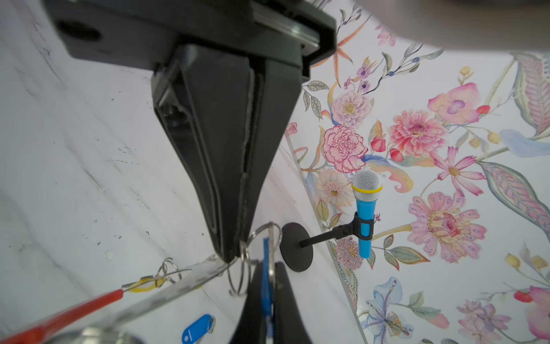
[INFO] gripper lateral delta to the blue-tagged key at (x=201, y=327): left by 0.104 m
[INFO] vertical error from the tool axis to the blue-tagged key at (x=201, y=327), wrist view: down by 0.273 m
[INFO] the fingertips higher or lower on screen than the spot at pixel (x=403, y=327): higher
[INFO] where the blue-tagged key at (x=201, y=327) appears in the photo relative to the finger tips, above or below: below
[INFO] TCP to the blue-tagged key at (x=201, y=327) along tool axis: 0.103 m
